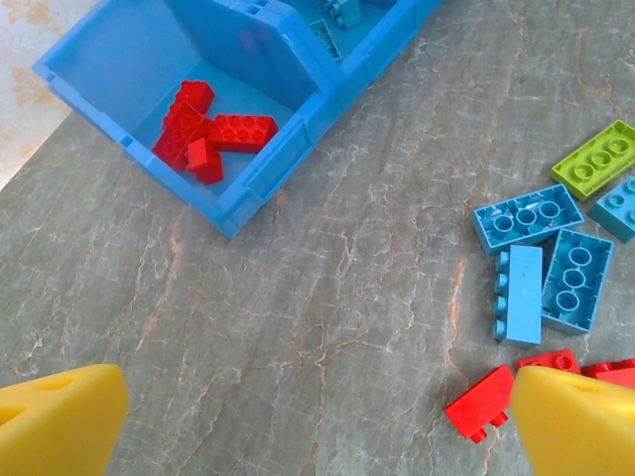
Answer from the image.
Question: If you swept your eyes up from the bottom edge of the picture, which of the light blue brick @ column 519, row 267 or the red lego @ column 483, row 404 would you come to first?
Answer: The red lego.

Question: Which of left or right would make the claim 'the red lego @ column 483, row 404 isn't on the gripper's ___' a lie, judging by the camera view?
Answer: Right.

